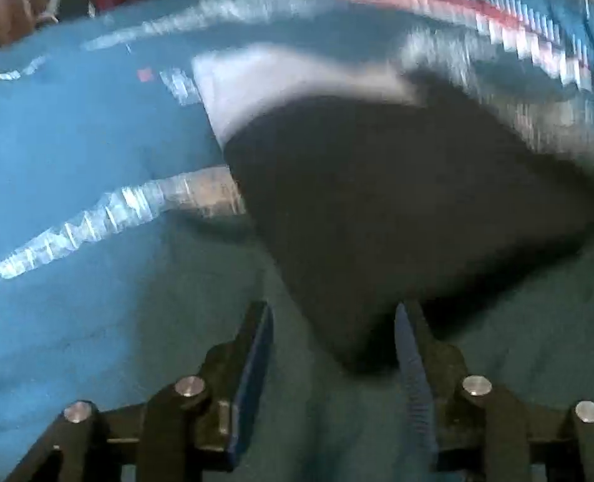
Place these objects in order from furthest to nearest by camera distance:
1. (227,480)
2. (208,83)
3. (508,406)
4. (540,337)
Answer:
1. (208,83)
2. (540,337)
3. (227,480)
4. (508,406)

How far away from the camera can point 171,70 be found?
1.657 feet

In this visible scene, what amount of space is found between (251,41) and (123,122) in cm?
28.1

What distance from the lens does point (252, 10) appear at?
71.3 centimetres

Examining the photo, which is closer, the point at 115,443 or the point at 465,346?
the point at 115,443

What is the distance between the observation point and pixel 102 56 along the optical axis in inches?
23.61

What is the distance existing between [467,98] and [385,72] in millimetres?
108

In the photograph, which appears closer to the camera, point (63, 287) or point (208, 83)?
point (63, 287)

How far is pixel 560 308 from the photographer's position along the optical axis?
21.8 centimetres

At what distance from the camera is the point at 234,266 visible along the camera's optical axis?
9.98 inches

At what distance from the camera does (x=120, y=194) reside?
1.010ft

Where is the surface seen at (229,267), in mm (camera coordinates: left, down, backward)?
(45, 18, -253)

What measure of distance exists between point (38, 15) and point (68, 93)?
4.482ft

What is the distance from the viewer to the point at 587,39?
0.490 m

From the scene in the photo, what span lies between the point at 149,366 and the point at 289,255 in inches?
4.42

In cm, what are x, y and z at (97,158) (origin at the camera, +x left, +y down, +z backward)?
(20.5, -8.2, -35.2)

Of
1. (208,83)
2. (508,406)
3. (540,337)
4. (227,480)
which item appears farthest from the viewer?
(208,83)

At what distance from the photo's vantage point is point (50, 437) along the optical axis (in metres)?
0.063

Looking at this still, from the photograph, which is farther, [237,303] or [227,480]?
[237,303]

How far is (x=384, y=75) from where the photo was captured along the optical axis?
0.429m

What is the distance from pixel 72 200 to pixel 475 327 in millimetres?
338

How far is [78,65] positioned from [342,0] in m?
0.554

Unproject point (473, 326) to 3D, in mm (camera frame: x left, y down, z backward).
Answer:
(-107, 53, -215)
